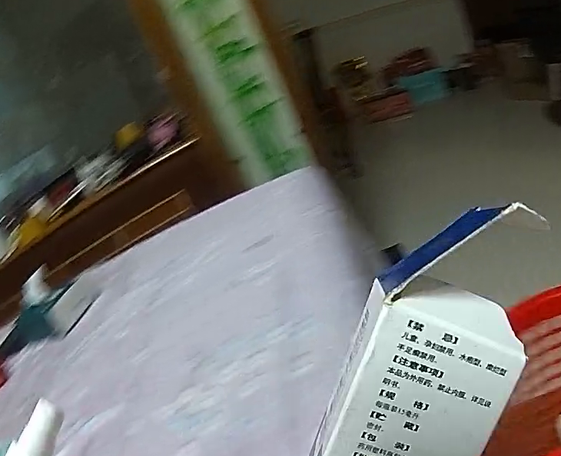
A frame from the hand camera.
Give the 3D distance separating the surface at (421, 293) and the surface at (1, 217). 160.1cm
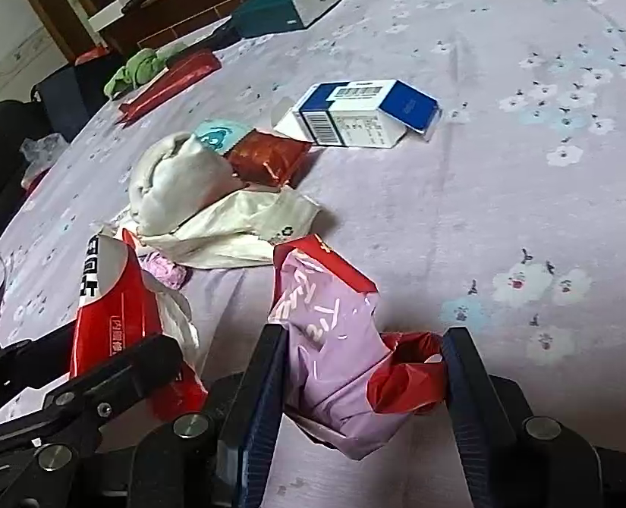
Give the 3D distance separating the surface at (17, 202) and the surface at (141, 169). 135.1cm
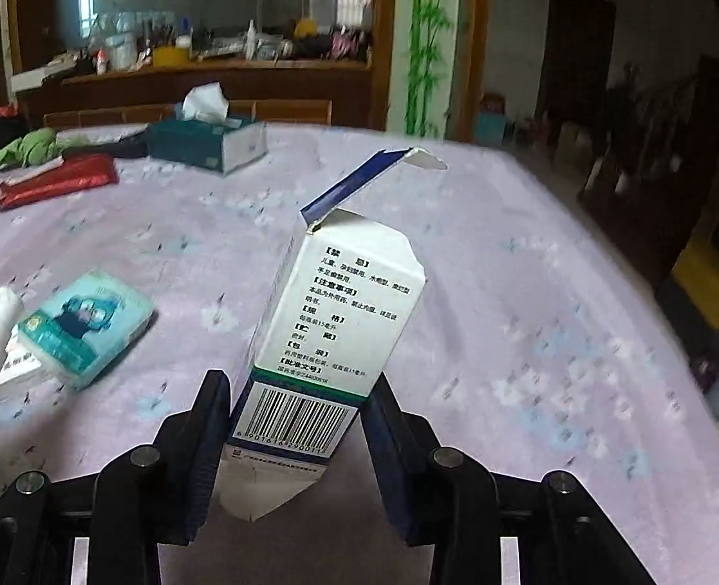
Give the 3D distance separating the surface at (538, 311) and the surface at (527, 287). 3.1cm
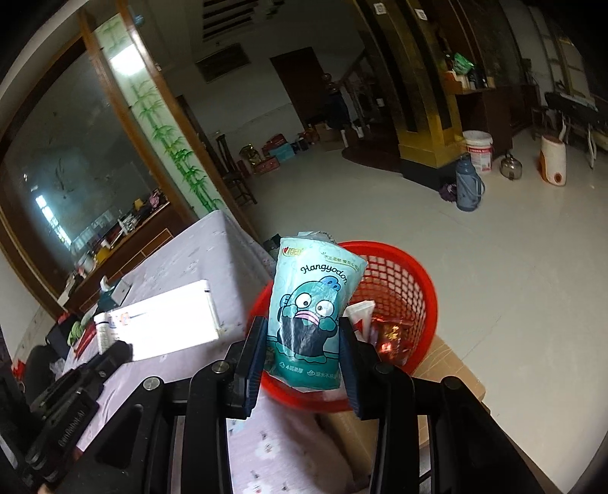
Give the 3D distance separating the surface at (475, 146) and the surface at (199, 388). 223.1cm
